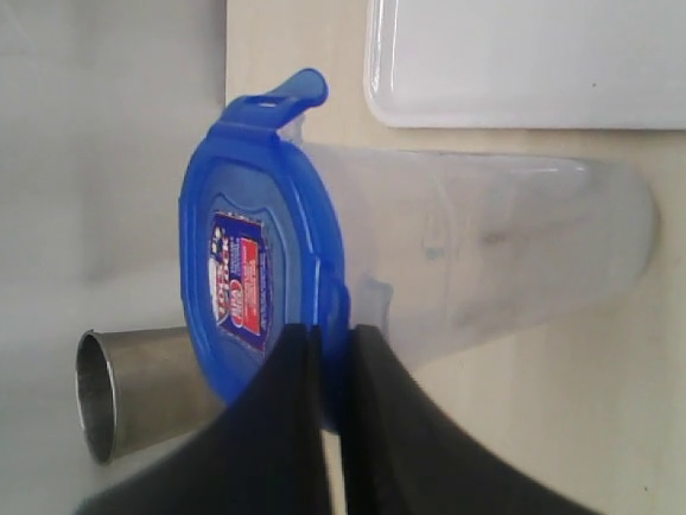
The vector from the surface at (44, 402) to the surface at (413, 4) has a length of 0.414 m.
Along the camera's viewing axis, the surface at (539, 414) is 0.296 m out.
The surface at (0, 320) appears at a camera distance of 0.452 m.
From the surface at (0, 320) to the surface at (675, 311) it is 0.451 m.
